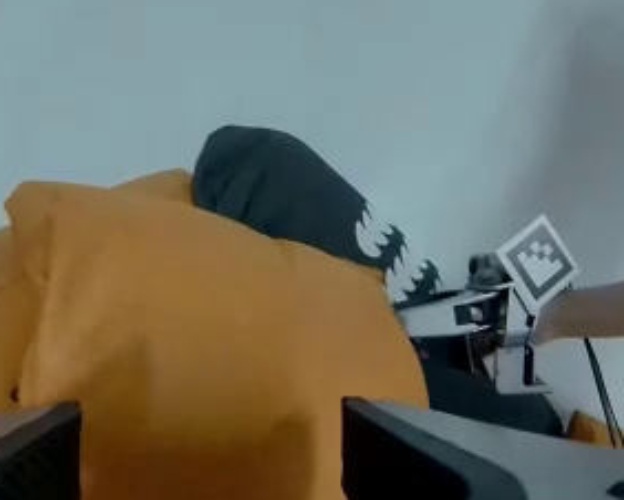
Which lies at a shorter distance from the camera: pixel column 304, row 58 or pixel column 377, row 184?
Pixel column 304, row 58

Compute the depth of pixel column 78, row 131 in camera coordinates.
418 millimetres

Find the real distance, not the image one, between pixel column 357, row 257 and pixel column 268, row 87.
246 millimetres

What distance is pixel column 381, row 120 from the camera at?
435 millimetres

What is the direct line distance between pixel column 78, row 131 and pixel column 264, row 87?
301 millimetres

how far pixel column 377, row 184 from pixel column 381, row 120
85 millimetres

Tell me the distance from the viewpoint to pixel column 268, row 87.
414 millimetres

What's the depth to pixel column 264, row 87?
413 millimetres

